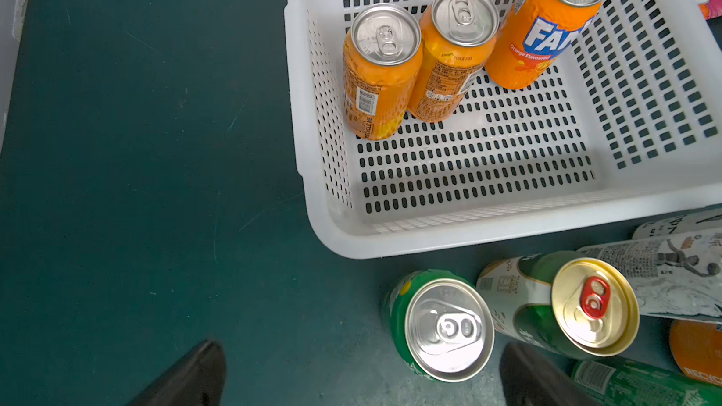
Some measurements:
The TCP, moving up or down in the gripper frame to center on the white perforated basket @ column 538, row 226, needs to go 2.4 cm down.
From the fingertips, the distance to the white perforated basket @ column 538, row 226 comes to 16.5 cm.
